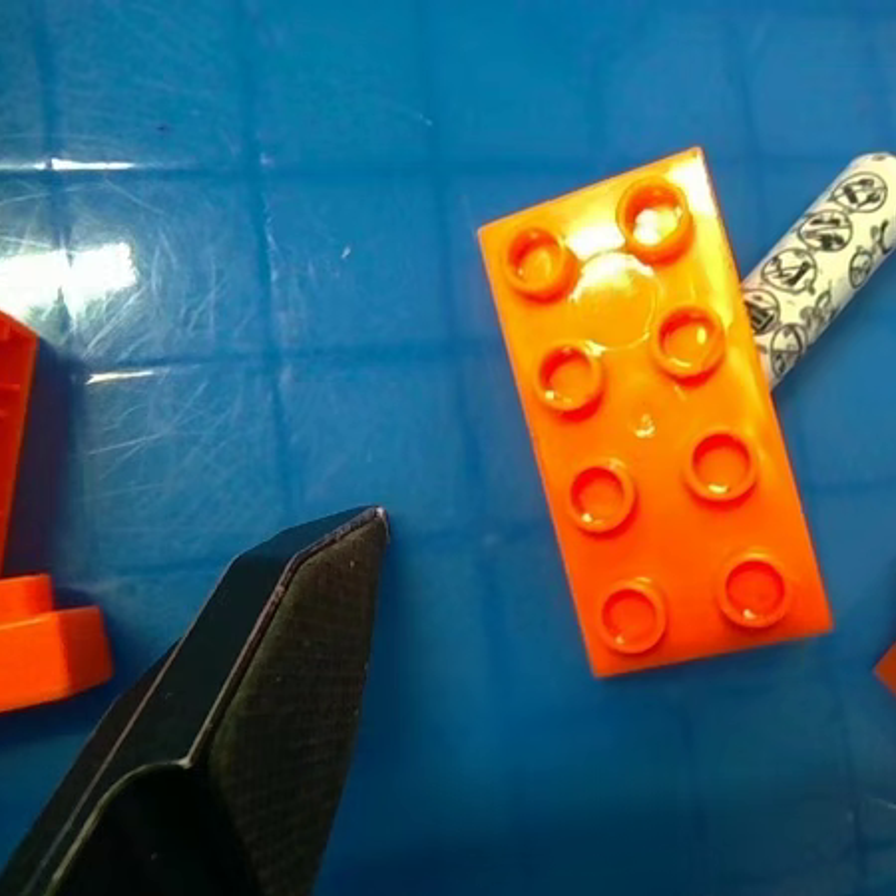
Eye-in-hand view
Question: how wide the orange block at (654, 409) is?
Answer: 3.0 cm

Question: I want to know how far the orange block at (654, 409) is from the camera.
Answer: 9.8 cm

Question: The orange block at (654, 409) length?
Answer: 6.1 cm

